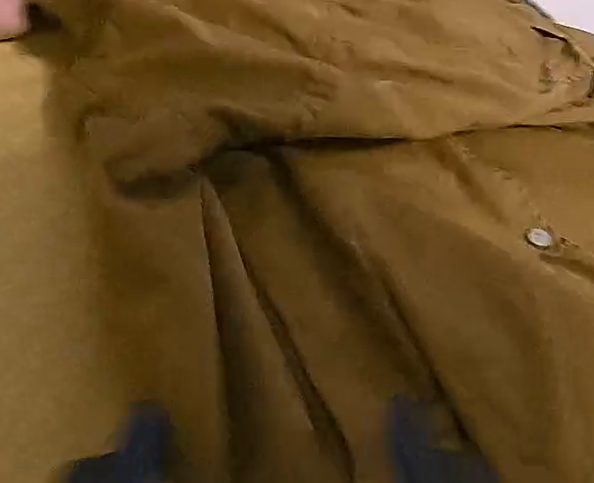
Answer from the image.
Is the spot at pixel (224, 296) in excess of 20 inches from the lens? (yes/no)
no
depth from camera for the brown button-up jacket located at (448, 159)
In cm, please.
25.9
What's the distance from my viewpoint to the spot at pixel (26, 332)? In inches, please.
6.0
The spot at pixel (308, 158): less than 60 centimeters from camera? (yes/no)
yes
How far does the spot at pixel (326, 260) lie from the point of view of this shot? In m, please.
0.197
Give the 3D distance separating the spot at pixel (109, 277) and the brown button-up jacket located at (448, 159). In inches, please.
6.7
